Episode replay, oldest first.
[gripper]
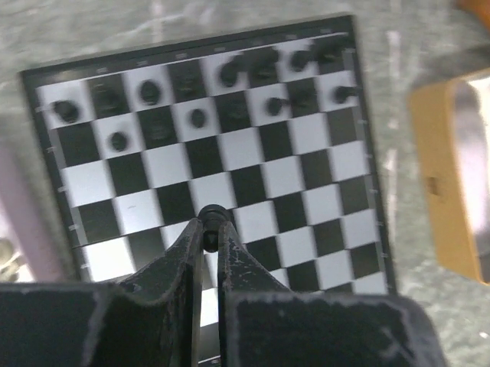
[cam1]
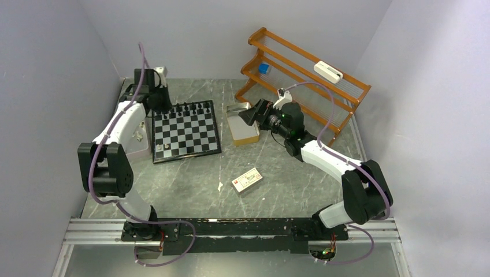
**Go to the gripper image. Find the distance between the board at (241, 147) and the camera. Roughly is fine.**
About 28 centimetres

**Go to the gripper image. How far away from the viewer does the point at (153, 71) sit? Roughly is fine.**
About 26 centimetres

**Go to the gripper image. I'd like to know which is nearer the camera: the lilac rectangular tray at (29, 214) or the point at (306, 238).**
The lilac rectangular tray at (29, 214)

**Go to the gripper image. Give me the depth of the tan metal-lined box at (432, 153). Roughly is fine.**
About 32 centimetres

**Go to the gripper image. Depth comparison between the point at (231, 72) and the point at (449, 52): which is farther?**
The point at (449, 52)

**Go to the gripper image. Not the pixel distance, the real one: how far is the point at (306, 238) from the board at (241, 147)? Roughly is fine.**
About 10 centimetres

